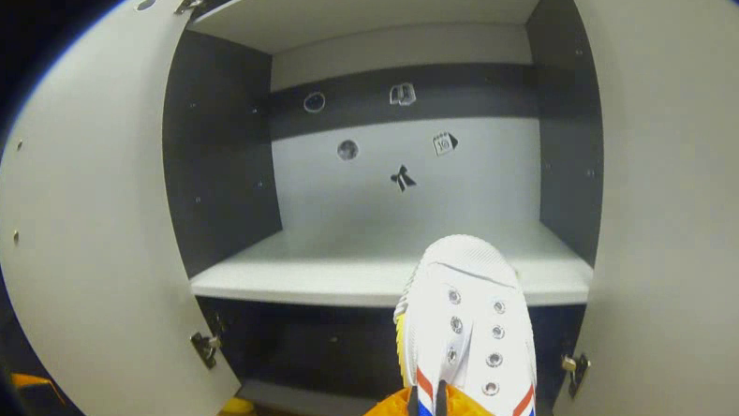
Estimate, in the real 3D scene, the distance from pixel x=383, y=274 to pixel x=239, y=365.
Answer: 294 mm.
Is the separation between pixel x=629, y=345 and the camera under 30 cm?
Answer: Yes.
